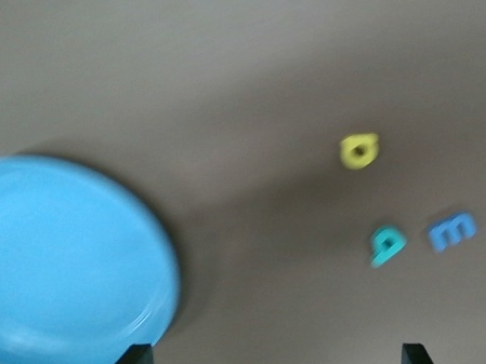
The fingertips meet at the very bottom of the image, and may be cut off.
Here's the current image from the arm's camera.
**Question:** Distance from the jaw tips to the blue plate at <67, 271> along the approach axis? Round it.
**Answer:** 17 centimetres.

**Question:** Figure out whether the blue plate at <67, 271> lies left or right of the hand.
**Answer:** Left.

